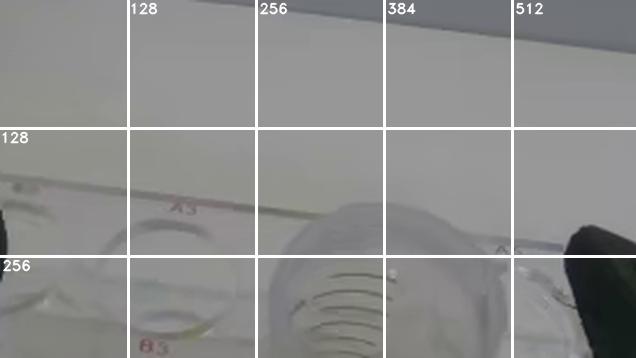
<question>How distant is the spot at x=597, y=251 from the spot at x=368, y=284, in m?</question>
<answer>0.033</answer>
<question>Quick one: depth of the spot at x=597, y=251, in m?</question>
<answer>0.114</answer>
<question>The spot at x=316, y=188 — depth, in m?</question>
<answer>0.279</answer>
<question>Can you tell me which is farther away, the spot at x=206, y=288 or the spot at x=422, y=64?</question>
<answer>spot at x=422, y=64</answer>
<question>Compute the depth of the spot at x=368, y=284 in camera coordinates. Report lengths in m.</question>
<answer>0.122</answer>
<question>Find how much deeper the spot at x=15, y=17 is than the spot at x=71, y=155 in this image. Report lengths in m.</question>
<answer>0.049</answer>
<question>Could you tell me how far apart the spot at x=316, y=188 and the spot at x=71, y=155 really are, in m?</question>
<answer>0.090</answer>
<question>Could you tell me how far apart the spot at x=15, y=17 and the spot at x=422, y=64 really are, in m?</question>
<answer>0.173</answer>
